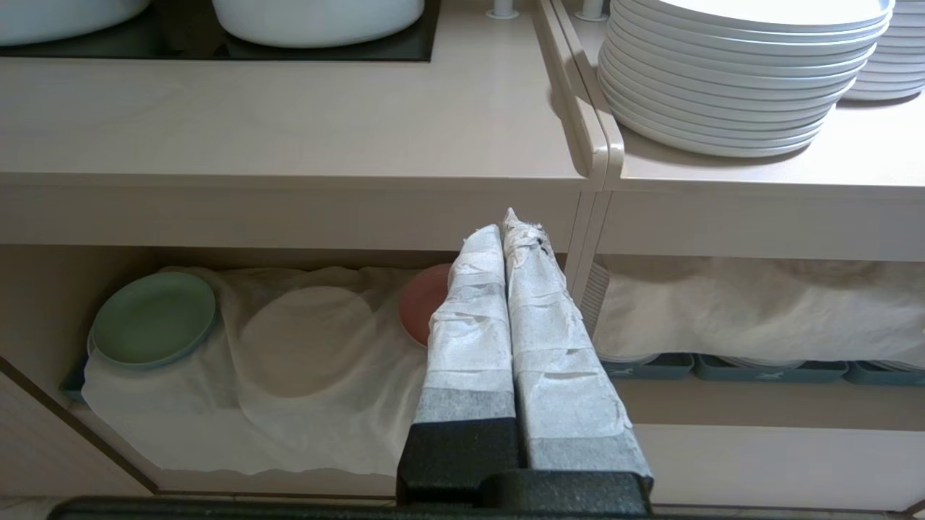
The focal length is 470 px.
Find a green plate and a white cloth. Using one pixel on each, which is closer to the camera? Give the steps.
Green plate: pixel (155, 318), depth ~ 82.4 cm
White cloth: pixel (287, 398), depth ~ 73.0 cm
Comparison: 73.0 < 82.4
Closer: white cloth
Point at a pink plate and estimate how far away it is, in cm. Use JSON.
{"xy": [425, 289], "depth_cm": 84.2}
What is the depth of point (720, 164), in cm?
44.2
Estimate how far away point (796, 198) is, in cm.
43.9
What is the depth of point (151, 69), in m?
0.584
